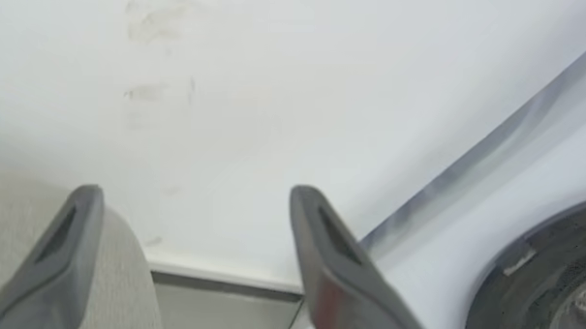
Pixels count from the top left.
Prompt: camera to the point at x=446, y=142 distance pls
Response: I'd estimate 759 millimetres.

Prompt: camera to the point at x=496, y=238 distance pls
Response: I'd estimate 743 millimetres.

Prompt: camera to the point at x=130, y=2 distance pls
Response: I'd estimate 451 millimetres.

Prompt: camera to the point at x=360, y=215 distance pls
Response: I'd estimate 820 millimetres.

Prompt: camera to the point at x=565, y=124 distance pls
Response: I'd estimate 677 millimetres.

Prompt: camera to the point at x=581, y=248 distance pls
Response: I'd estimate 692 millimetres.

